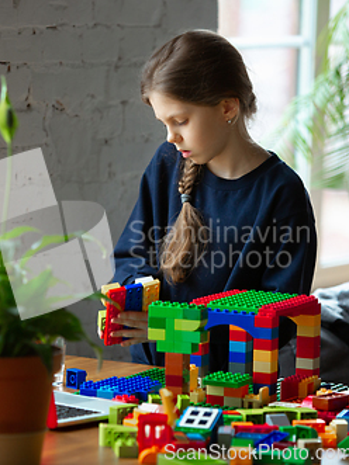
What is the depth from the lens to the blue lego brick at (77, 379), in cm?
233.3
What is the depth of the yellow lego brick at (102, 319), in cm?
240.5
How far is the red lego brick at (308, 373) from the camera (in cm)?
232.0
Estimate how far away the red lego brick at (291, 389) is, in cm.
227.7
